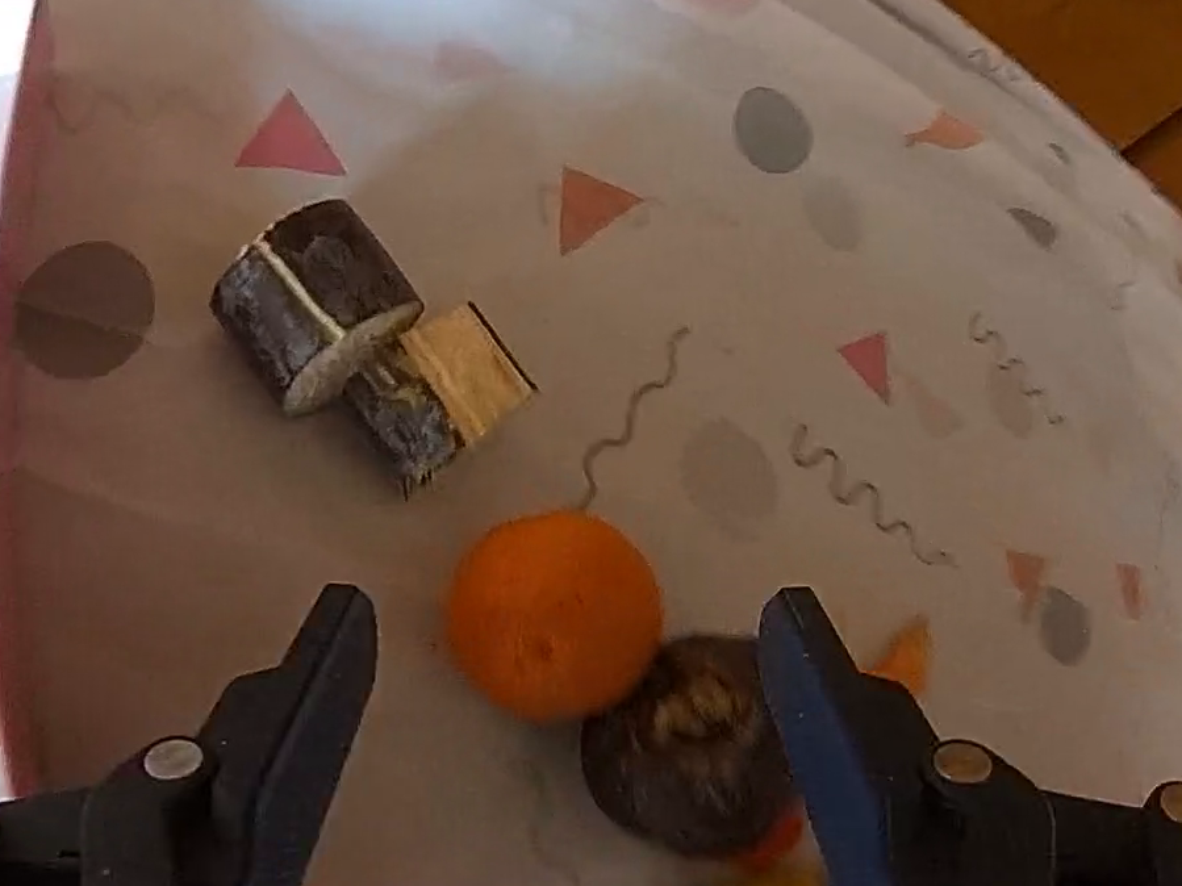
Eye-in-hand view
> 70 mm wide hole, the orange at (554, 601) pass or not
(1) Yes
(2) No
(1)
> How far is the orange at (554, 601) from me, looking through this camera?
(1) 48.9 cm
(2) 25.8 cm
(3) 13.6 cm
(3)
